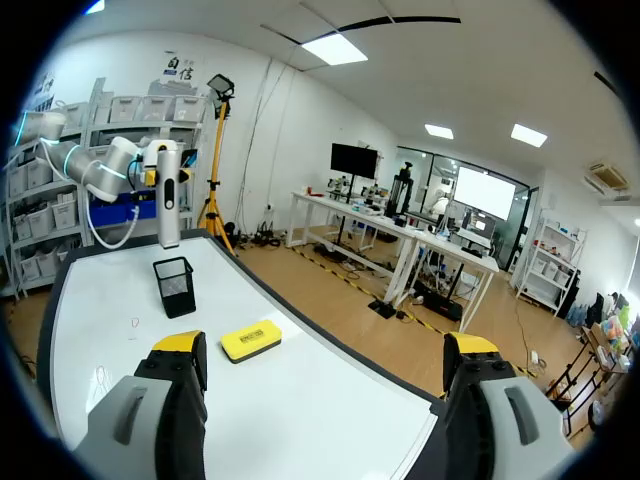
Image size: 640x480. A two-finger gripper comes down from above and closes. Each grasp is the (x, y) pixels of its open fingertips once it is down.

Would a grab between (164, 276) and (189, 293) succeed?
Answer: No

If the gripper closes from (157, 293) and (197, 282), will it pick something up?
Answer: Yes

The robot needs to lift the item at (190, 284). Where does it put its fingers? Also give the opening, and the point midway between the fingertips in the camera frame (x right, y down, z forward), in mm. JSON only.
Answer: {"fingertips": [[156, 289], [194, 277]], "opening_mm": 90, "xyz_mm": [-295, 76, 336]}

